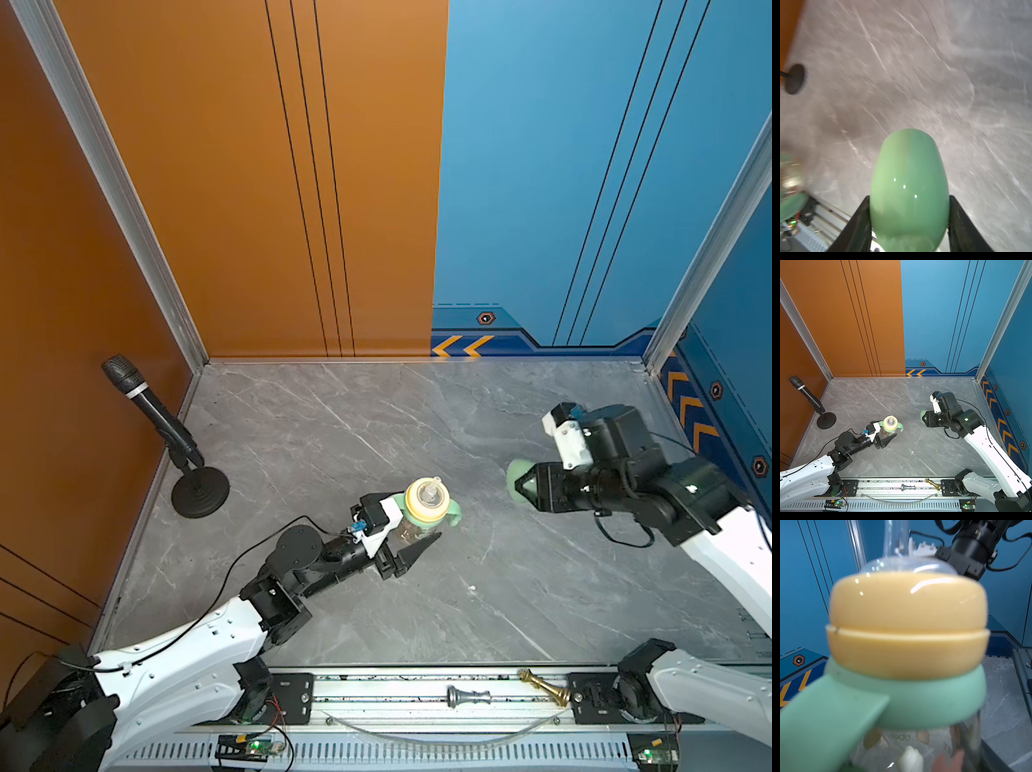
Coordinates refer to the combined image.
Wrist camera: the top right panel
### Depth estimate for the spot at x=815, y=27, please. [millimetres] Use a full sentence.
The spot at x=815, y=27 appears at a camera distance of 570 mm.

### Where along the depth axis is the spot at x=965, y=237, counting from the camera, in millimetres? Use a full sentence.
From the lens, the spot at x=965, y=237 is about 65 mm away.

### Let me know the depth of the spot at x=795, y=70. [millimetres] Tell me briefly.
The spot at x=795, y=70 is at a depth of 555 mm.

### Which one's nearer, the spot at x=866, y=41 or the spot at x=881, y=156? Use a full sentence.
Of the spot at x=881, y=156 and the spot at x=866, y=41, the one nearer the lens is the spot at x=881, y=156.

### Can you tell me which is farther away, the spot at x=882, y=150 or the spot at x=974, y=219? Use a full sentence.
Depth comparison of the spot at x=882, y=150 and the spot at x=974, y=219: the farther is the spot at x=974, y=219.

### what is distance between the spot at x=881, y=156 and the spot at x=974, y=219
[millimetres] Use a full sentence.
The spot at x=974, y=219 lies at a distance from the spot at x=881, y=156 of about 288 mm.

